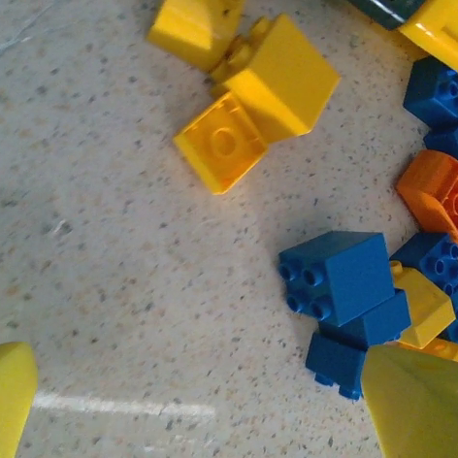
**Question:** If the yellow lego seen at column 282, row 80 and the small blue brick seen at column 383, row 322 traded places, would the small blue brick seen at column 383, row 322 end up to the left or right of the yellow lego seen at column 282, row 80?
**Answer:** Left.

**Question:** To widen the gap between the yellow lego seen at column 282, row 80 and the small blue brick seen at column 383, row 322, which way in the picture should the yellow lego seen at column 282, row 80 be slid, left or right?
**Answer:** Left.

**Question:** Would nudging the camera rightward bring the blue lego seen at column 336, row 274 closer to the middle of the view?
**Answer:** Yes.

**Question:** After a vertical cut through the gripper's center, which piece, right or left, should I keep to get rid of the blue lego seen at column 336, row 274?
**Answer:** Left.

